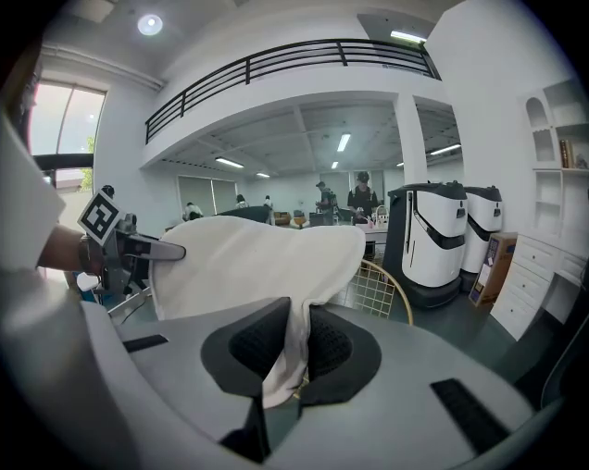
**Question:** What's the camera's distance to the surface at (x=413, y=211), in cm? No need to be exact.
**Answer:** 97

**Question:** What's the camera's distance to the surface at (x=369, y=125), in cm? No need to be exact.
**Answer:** 243

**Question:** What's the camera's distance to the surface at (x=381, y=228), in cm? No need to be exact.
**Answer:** 186

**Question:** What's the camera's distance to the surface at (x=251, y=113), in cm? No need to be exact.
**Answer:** 160

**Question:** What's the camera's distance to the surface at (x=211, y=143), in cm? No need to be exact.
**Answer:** 260

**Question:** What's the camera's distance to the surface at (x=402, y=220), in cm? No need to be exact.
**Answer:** 112

